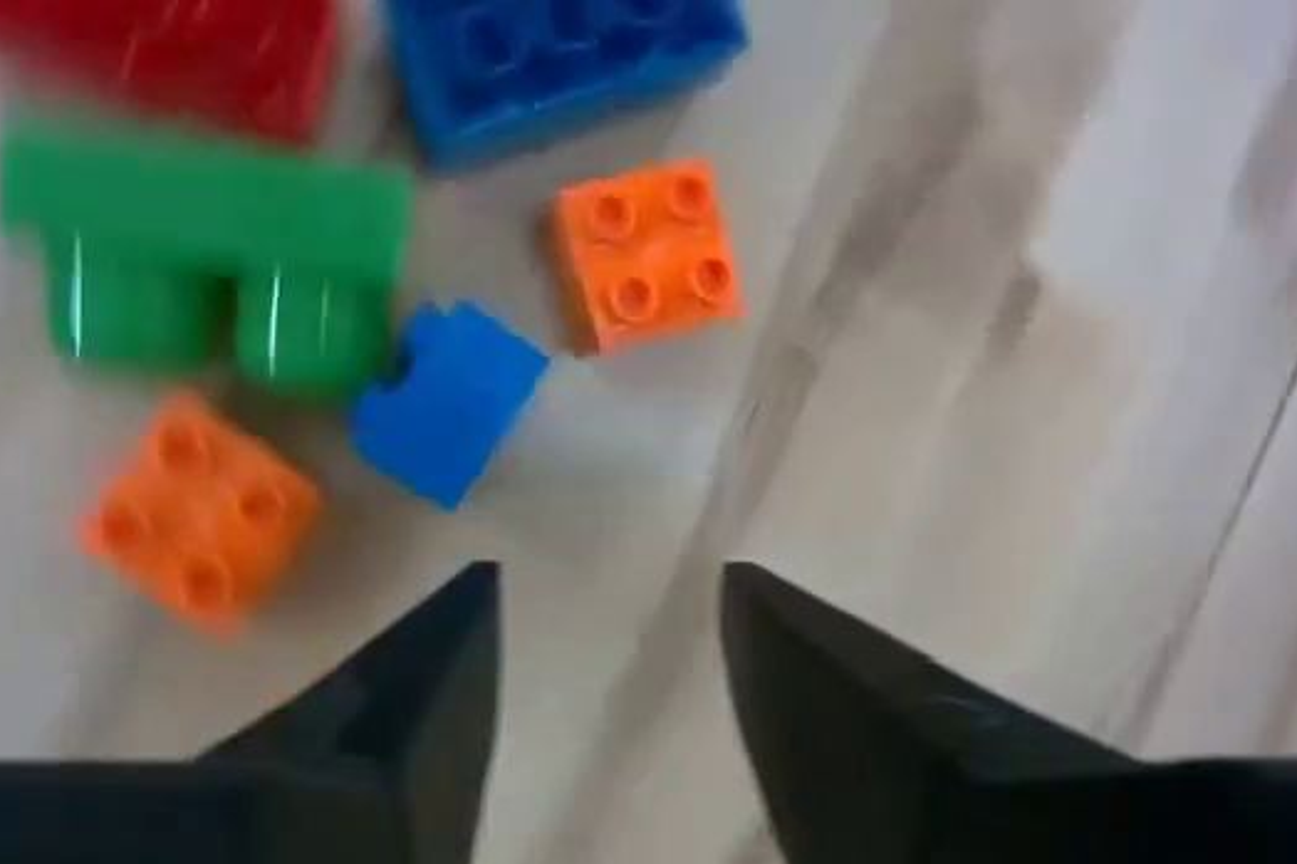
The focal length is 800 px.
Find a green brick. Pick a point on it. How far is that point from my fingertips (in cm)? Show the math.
Where the fingertips would meet: at (616, 593), depth: about 11.0 cm
Green brick: at (209, 253), depth: about 12.9 cm
Forward = object depth - fingertip depth = 12.9 - 11.0 = 1.9 cm
Right of the fingertips: about -6.4 cm
Down from the fingertips: about -5.1 cm
Straight-line distance = sqrt(forward^2 + right^2 + down^2) = sqrt(1.9^2 + (-6.4)^2 + (-5.1)^2) = 8.4 cm
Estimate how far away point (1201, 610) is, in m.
0.207
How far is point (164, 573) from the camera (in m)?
0.139
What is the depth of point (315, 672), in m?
0.163
